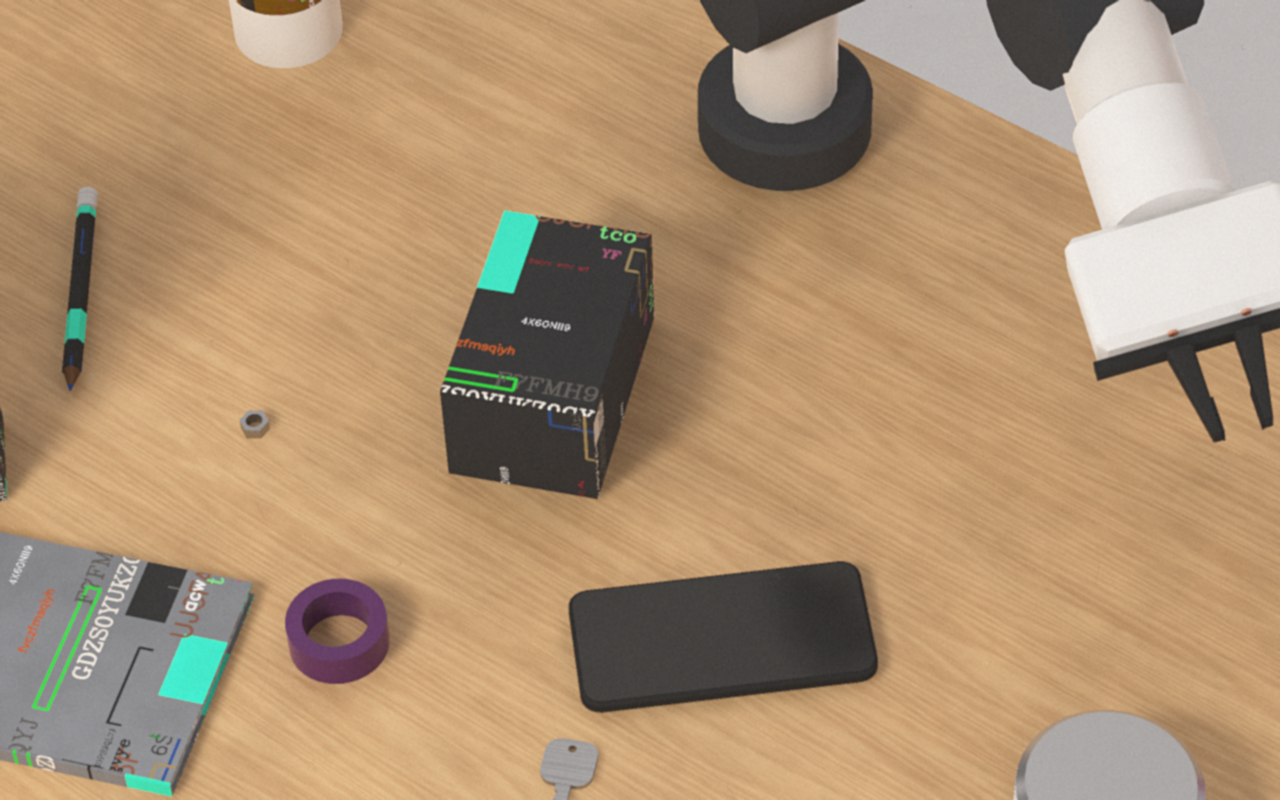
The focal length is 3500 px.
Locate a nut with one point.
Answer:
(254, 418)

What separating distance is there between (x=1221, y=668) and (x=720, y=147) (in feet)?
1.31

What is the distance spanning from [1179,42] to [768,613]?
58.92 inches

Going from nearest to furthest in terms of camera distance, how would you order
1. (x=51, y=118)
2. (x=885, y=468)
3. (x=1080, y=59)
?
(x=1080, y=59) < (x=885, y=468) < (x=51, y=118)

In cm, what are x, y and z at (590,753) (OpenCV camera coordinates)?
(-2.3, 16.4, 162.3)

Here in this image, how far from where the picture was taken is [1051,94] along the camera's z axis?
3.01m

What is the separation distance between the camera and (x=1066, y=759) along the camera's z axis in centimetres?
157.6

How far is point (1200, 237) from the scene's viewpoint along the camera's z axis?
1580 mm

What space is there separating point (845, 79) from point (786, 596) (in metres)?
0.32

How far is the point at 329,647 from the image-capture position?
5.399 ft

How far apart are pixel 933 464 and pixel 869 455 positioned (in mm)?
32

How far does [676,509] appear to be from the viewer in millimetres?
1717

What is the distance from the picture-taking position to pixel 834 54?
182.0cm

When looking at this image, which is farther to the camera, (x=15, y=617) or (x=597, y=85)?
(x=597, y=85)

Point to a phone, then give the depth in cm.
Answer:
(721, 636), 165.7 cm

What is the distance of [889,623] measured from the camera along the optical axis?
1670 mm

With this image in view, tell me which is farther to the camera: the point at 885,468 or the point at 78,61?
the point at 78,61

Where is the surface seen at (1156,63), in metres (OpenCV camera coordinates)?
(0.238, -0.155, 1.610)

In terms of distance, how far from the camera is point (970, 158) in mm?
1863
